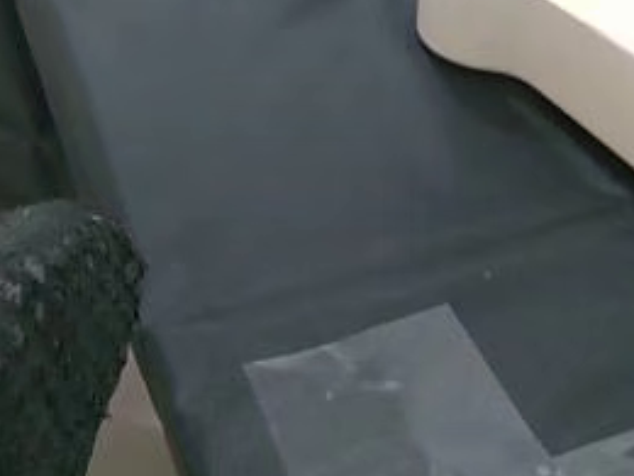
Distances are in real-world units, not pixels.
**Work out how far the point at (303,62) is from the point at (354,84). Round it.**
2 cm

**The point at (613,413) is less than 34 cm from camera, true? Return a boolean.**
True

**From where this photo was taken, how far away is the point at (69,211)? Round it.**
10 cm

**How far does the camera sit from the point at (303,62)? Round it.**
33 cm

